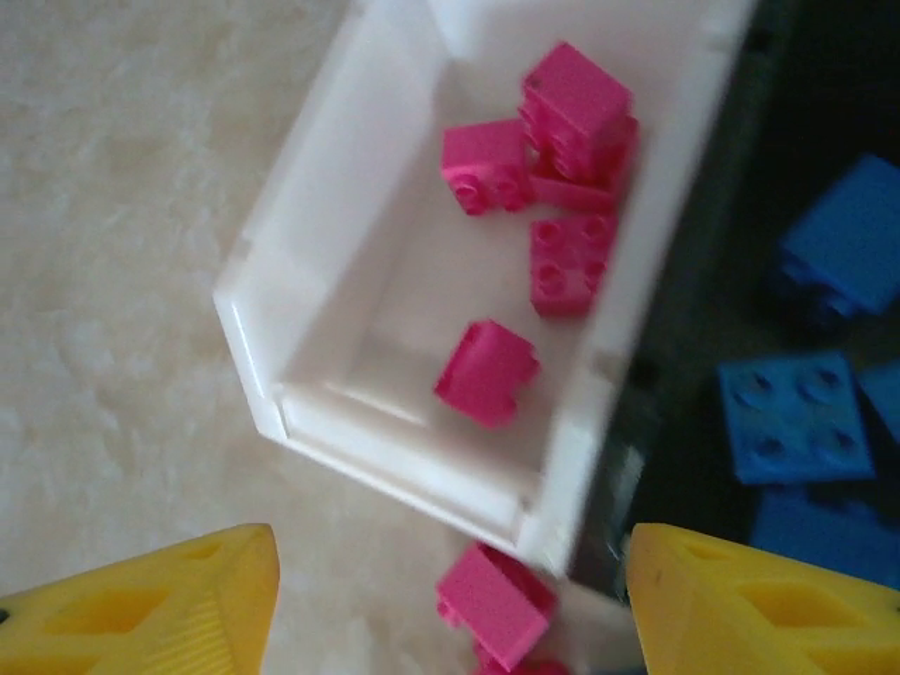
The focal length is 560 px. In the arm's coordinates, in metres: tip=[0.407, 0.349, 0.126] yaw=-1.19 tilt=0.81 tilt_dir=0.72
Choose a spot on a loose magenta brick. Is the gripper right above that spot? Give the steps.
Loose magenta brick: at (492, 598)
Going straight down, the gripper lands at: (532, 537)
Offset right in the picture ≈ -0.016 m
Offset up in the picture ≈ -0.018 m
Picture right, in the arm's axes = (cos(yaw), sin(yaw)) = (cos(-1.19), sin(-1.19)) = (0.372, -0.928)
Picture up, in the arm's axes = (-sin(yaw), cos(yaw)) = (0.928, 0.372)
Move = offset right × picture right + offset up × picture up = -0.016 × (0.372, -0.928) + (-0.018) × (0.928, 0.372) = (-0.023, 0.008) m
Target = tip + move = (0.407, 0.349) + (-0.023, 0.008) = (0.384, 0.357) m
Length of the move = √((-0.023)² + 0.008²) = 0.024 m
Lined up (within 0.02 m)? 0.024 ≥ 0.02, so no
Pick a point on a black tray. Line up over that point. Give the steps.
Black tray: at (823, 85)
Going straight down, the gripper lands at: (532, 537)
Offset right in the picture ≈ 0.095 m
Offset up in the picture ≈ 0.130 m
Picture right, in the arm's axes = (cos(yaw), sin(yaw)) = (cos(-1.19), sin(-1.19)) = (0.372, -0.928)
Picture up, in the arm's axes = (-sin(yaw), cos(yaw)) = (0.928, 0.372)
Move = offset right × picture right + offset up × picture up = 0.095 × (0.372, -0.928) + 0.130 × (0.928, 0.372) = (0.156, -0.040) m
Target = tip + move = (0.407, 0.349) + (0.156, -0.040) = (0.563, 0.309) m
Length of the move = √(0.156² + (-0.040)²) = 0.161 m
Lined up to begin with (within 0.02 m)? 0.161 ≥ 0.02, so no
